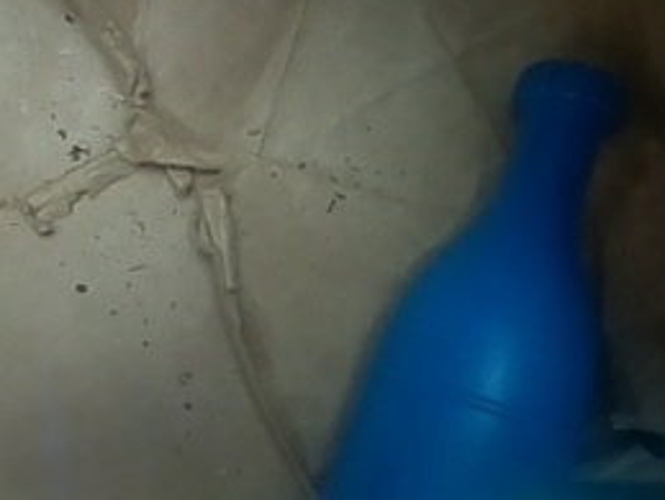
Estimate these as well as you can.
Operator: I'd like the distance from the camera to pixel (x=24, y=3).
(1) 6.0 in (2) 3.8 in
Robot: 1
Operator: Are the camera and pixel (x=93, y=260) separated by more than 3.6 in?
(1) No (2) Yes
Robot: 2
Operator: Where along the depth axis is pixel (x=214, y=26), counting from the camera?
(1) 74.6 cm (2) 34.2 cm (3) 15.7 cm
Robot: 3
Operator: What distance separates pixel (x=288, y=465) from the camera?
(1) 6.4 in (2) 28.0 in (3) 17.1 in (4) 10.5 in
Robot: 1
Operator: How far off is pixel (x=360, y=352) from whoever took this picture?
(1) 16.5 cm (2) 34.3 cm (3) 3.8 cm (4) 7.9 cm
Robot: 1
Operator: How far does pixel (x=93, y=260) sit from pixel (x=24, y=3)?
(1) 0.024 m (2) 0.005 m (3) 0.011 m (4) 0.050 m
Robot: 4
